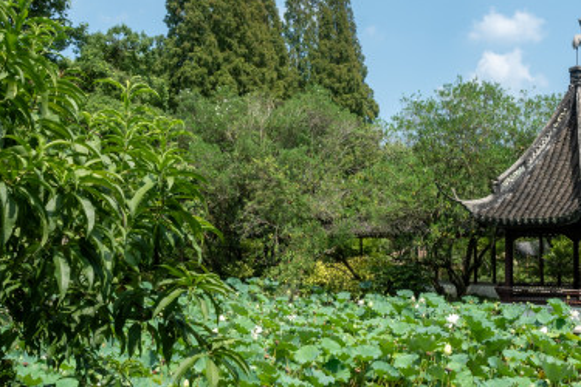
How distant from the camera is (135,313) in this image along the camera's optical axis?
2236mm

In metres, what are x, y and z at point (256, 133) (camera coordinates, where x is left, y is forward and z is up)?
(0.69, 16.33, 1.25)

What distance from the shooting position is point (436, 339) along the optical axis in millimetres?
5493

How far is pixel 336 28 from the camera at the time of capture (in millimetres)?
33923

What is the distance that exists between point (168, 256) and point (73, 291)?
0.35m

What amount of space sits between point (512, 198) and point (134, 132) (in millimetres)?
10864

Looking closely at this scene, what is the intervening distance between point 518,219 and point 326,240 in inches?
172

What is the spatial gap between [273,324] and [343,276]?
9.24 metres

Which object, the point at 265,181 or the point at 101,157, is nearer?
the point at 101,157

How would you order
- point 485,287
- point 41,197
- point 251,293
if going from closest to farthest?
point 41,197
point 251,293
point 485,287

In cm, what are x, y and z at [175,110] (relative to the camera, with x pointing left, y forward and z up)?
(287, 2002, 211)

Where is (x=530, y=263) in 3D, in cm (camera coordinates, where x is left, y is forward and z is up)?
(-591, 1886, -174)

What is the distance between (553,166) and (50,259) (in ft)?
38.6

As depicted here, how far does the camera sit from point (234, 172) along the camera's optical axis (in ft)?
49.8

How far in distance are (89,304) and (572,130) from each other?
1201cm

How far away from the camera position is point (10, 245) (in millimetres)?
2062

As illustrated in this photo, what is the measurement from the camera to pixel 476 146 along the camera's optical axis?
15746mm

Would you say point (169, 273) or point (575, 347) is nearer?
point (169, 273)

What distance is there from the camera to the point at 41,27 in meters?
2.29

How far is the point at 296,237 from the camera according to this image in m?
15.0

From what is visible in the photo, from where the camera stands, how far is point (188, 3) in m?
26.4

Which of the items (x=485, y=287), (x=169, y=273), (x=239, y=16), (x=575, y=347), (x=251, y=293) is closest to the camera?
(x=169, y=273)

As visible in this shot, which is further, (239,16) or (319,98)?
(239,16)
